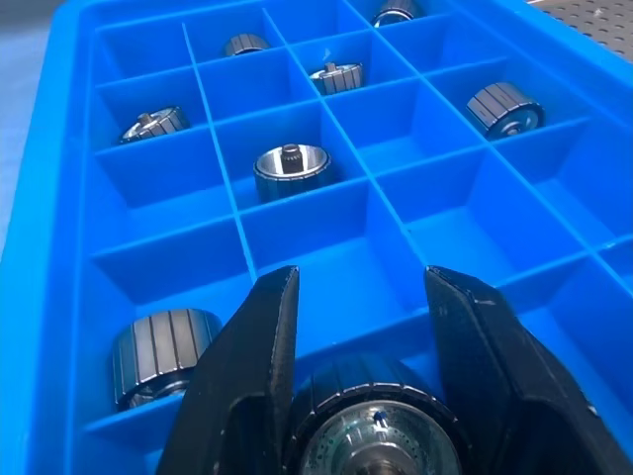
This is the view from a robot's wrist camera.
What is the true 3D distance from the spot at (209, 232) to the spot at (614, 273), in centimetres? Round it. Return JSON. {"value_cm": 13}
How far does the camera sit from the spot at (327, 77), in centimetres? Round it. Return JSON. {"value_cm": 20}
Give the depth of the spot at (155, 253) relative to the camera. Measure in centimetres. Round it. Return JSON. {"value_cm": 13}
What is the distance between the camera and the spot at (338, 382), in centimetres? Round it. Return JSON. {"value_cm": 7}
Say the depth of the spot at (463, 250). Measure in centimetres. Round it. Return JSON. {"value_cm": 16}
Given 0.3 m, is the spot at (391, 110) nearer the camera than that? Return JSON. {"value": true}
